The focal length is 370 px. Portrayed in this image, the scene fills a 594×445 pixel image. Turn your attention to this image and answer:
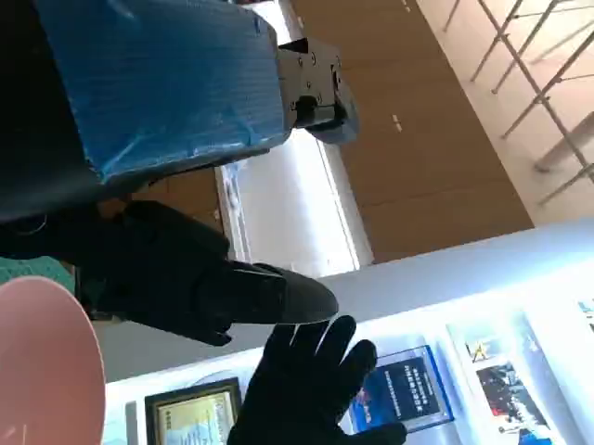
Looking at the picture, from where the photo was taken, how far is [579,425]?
1.00 meters

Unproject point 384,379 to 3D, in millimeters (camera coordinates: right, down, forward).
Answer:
(256, 447, 1044)

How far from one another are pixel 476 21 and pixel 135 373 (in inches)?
127.41

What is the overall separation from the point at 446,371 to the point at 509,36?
8.632ft

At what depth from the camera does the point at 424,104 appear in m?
2.04

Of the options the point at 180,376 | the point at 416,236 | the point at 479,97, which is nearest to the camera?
the point at 180,376

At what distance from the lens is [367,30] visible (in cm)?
228.9

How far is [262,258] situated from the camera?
187.7 cm

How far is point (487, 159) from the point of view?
1.89 meters

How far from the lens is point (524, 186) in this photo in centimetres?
221.7

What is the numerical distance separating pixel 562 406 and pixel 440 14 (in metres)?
2.87

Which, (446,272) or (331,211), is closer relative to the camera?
(446,272)

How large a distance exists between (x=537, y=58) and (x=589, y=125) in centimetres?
72.2

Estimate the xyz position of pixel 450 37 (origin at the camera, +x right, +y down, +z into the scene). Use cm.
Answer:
(117.0, -141.8, 272.7)

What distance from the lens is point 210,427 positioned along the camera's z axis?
949 mm

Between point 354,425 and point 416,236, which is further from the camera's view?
point 416,236

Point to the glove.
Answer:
[306,384]

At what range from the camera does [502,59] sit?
8.599 feet
